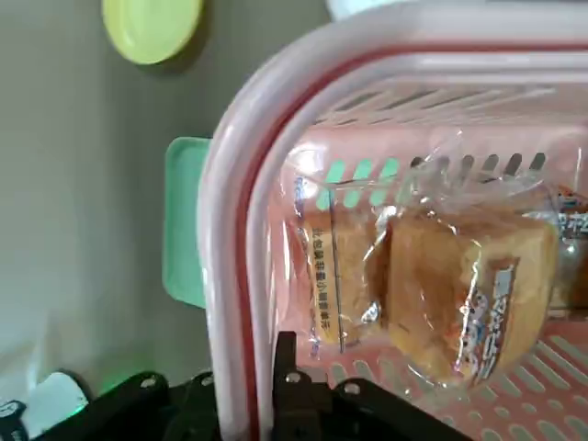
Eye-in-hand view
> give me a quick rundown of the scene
A pink slotted basket with a pale rim holds several wrapped bread-like items in clear plastic. Outside it, a green tray-like item and a yellow round item sit on a grey surface. Black gripper parts show along the bottom edge.
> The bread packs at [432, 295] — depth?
22.7 cm
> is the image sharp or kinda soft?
It's a bit soft, with fine detail blurred and some glare on the plastic.
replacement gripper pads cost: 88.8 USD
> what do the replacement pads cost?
The replacement gripper pads cost 88.8 USD.
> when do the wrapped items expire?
I can't tell, no expiry date is readable in the photo.
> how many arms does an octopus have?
Eight arms
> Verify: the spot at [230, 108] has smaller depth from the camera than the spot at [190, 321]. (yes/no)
yes
